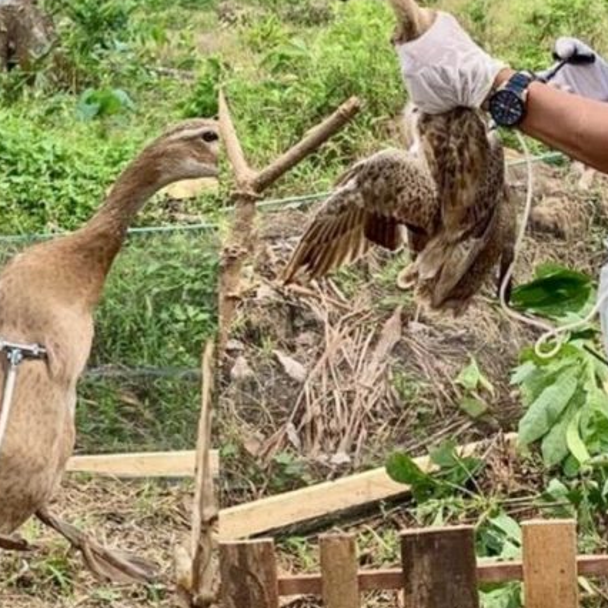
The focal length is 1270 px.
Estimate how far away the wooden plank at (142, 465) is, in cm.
261.7
